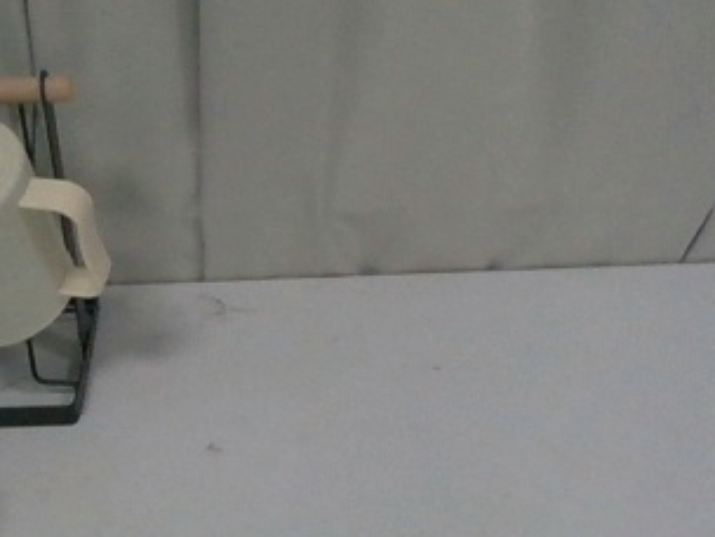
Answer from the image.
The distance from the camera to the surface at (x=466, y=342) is 593 mm.
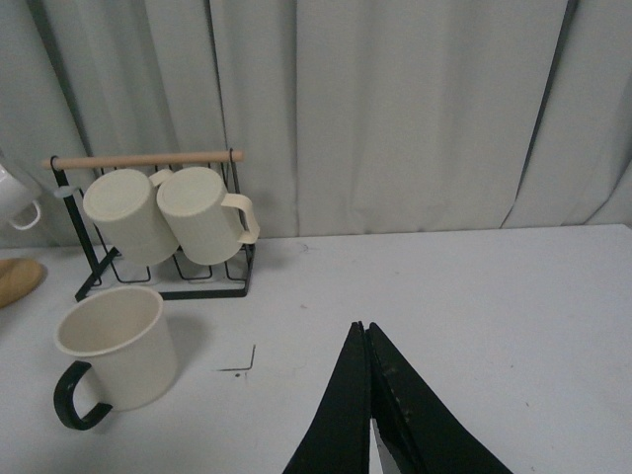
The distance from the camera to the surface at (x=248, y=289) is 535 mm.
